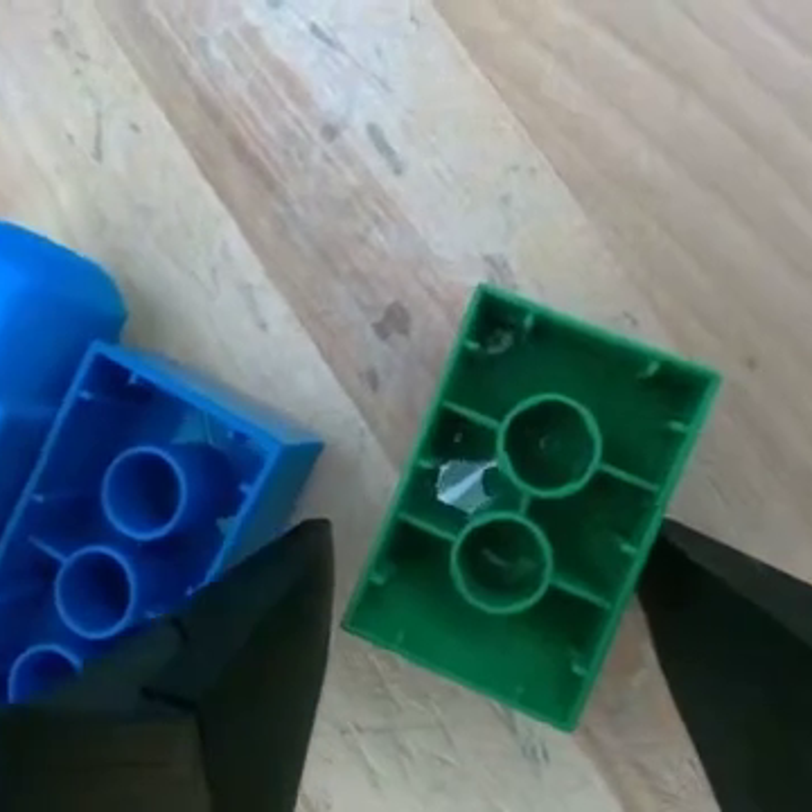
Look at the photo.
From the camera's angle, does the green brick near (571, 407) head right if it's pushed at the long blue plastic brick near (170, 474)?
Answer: no
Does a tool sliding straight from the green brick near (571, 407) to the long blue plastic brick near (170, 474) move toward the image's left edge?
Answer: yes
